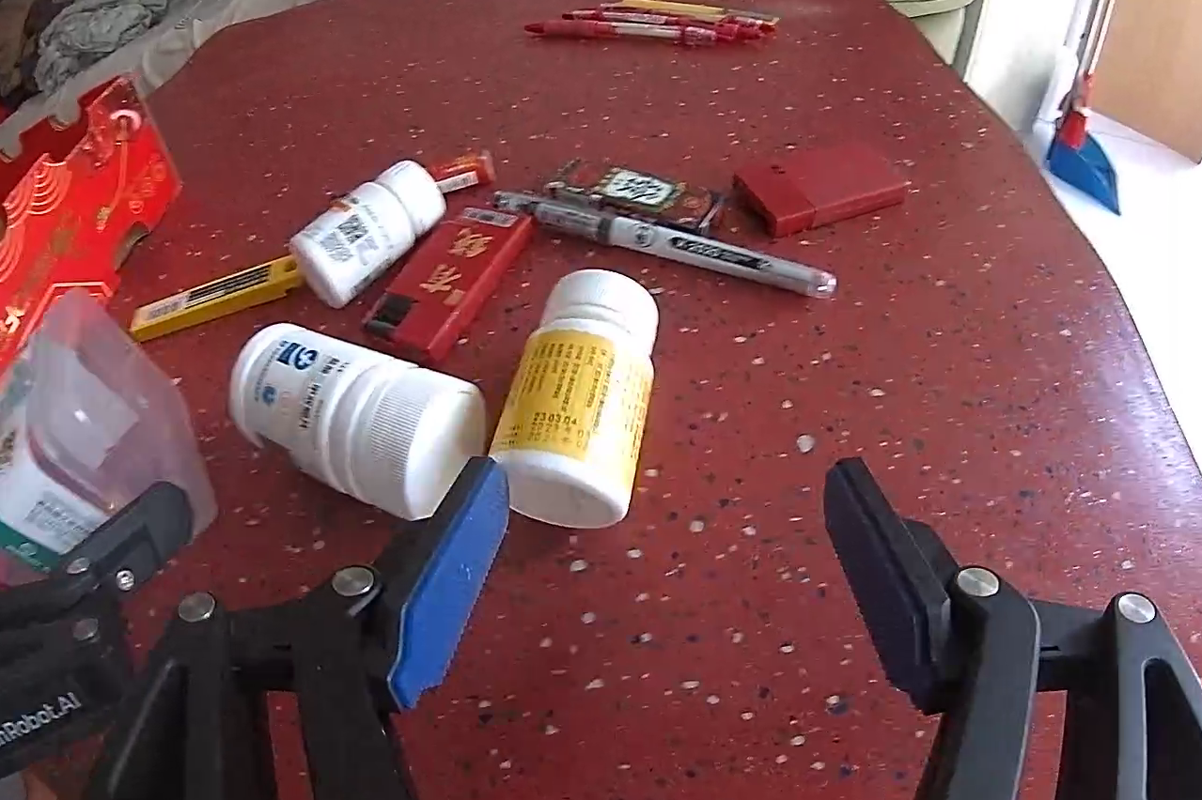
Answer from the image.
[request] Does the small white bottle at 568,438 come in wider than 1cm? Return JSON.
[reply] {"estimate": true}
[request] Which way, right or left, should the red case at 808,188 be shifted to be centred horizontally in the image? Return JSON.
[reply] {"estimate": "left"}
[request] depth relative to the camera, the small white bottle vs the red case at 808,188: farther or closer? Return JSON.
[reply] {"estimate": "closer"}
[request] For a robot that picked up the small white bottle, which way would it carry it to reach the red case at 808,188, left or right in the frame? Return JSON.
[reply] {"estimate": "right"}
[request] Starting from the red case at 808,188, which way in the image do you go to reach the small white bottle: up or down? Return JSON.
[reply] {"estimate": "down"}
